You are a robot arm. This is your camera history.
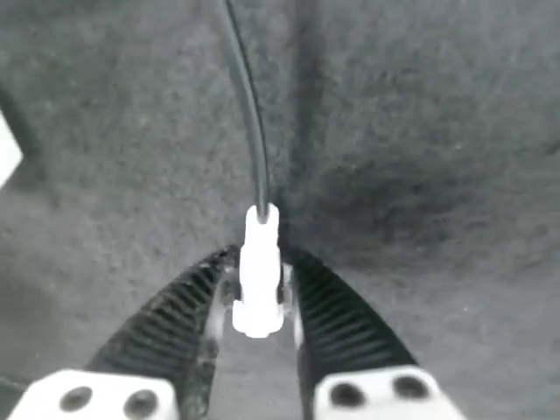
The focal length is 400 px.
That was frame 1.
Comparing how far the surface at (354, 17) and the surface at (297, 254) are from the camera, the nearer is the surface at (354, 17).
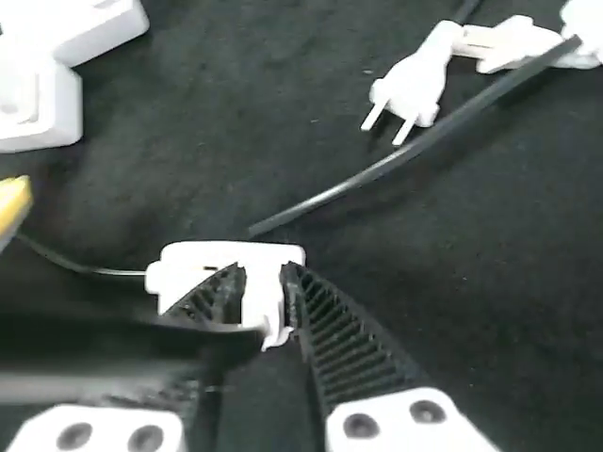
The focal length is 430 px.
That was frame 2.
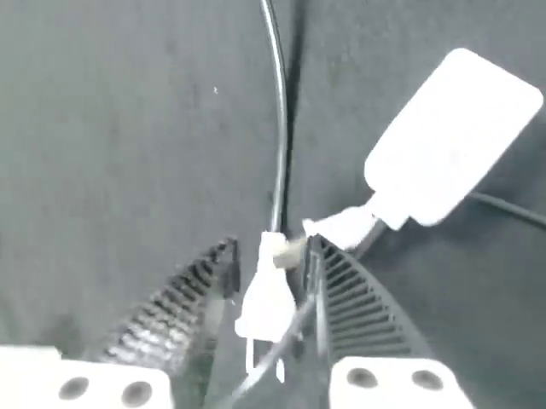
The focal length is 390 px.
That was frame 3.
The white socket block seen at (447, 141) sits 0.111 metres from the camera.
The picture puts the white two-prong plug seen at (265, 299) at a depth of 0.143 metres.
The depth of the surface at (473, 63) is 0.109 metres.
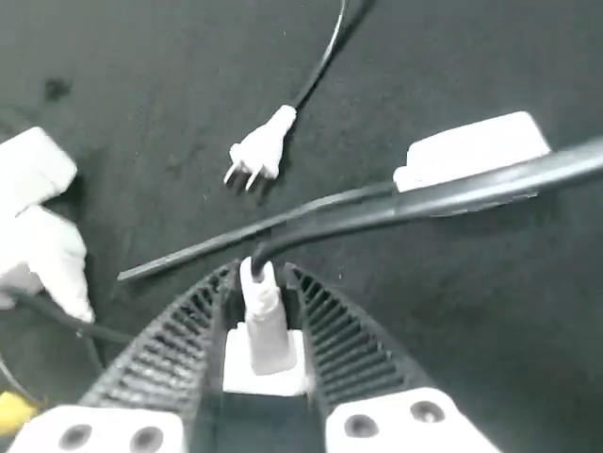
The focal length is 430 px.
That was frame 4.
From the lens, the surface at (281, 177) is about 0.205 metres away.
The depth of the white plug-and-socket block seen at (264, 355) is 0.130 metres.
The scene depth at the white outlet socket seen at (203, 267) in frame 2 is 0.152 metres.
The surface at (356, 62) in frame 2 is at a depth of 0.167 metres.
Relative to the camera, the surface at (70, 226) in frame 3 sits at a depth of 0.191 metres.
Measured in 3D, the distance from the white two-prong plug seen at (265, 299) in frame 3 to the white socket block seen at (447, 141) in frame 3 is 0.081 metres.
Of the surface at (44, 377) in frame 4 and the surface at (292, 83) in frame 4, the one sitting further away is the surface at (292, 83) in frame 4.
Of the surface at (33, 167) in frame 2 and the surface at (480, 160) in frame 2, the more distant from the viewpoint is the surface at (33, 167) in frame 2.
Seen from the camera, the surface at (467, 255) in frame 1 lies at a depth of 0.112 metres.
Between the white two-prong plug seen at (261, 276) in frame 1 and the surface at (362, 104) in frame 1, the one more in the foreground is the surface at (362, 104) in frame 1.
